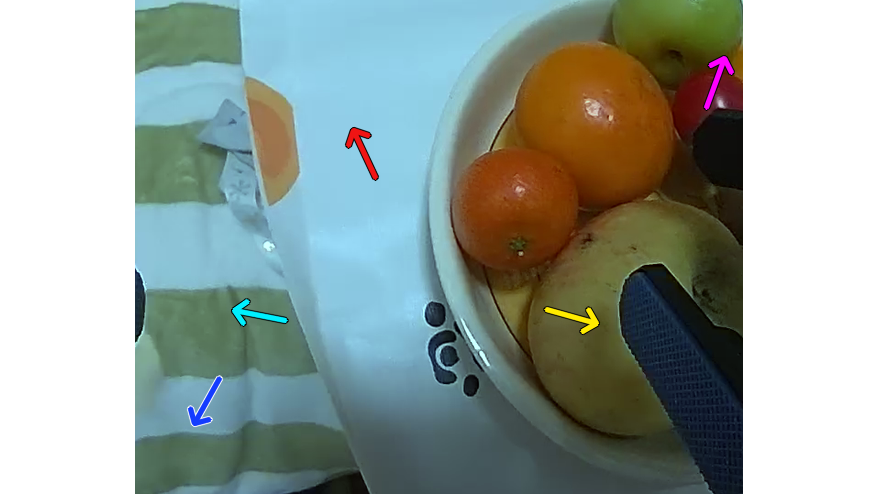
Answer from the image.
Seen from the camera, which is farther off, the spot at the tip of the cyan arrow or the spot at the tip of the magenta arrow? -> the spot at the tip of the cyan arrow
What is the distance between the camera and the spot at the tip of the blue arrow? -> 422 millimeters
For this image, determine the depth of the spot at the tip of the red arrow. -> 221 millimeters
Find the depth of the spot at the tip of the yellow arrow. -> 146 millimeters
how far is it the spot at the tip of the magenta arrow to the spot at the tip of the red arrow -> 149 millimeters
